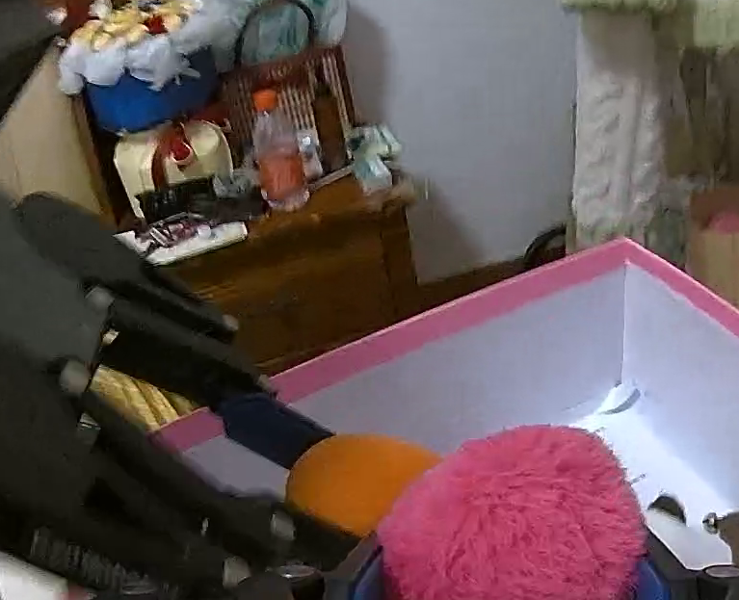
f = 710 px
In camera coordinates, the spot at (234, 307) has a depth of 1.051 m.
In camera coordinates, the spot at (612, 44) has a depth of 0.756 m.
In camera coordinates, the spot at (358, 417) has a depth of 0.319 m.
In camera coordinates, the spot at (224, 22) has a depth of 1.043 m.
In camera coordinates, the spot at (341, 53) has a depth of 1.174 m.
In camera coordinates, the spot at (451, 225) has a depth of 1.508 m.
